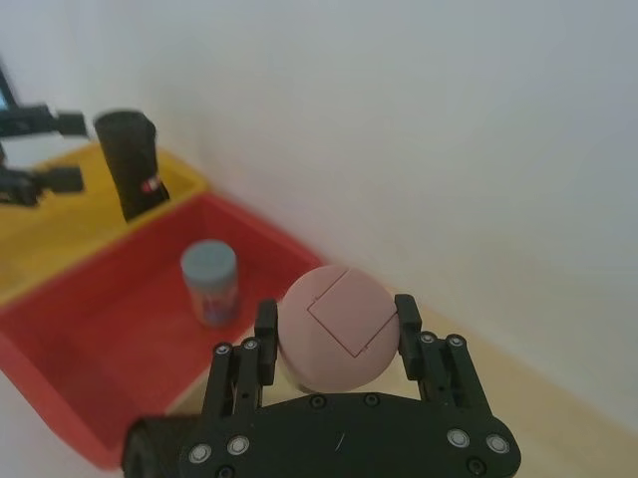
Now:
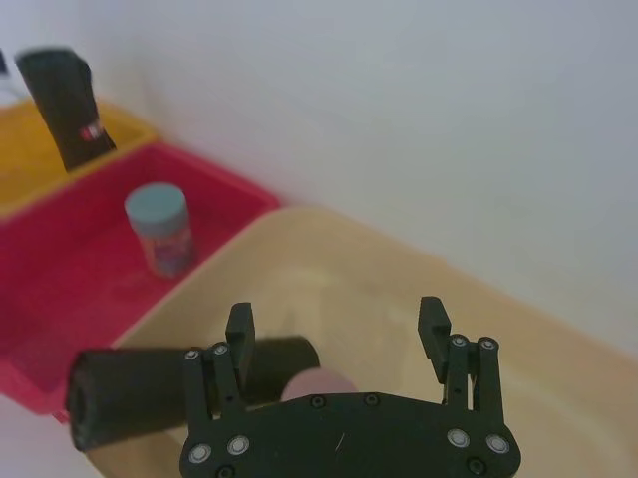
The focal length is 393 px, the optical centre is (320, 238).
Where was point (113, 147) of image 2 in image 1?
[167, 198]
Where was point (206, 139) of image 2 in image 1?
[255, 195]
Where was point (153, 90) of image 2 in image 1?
[207, 145]
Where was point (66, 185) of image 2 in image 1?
[123, 236]
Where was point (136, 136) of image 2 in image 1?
[188, 187]
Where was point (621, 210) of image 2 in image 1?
out of view
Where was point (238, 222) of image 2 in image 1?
[280, 276]
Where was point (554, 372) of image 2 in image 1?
[591, 460]
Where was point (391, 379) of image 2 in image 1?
hidden
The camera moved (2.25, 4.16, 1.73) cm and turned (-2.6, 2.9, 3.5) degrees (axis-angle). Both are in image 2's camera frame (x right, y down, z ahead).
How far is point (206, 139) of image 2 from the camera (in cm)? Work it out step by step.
Match in image 1: (255, 195)
Lens distortion: small
With the camera's turn undone = (255, 195) rotated by (2.6, -2.9, -3.5) degrees = (231, 181)
Parallax in y = 181 − 139 = 42 px
Pixels from centre = 181 − 238 = -57 px
Depth = (focal length × move down − pixels from centre × move ahead) / parallax = (393 × 4.16 − (-57) × 1.73) / 42 = (1634.88 − (-98.61)) / 42 = 1733.49 / 42 = 41.3 cm
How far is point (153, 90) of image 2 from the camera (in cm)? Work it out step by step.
Match in image 1: (207, 145)
Lens distortion: small
With the camera's turn undone = (207, 145) rotated by (2.6, -2.9, -3.5) degrees = (177, 132)
Parallax in y = 132 − 90 = 42 px
Pixels from centre = 132 − 238 = -106 px
Depth = (focal length × move down − pixels from centre × move ahead) / parallax = (393 × 4.16 − (-106) × 1.73) / 42 = (1634.88 − (-183.38)) / 42 = 1818.26 / 42 = 43.3 cm
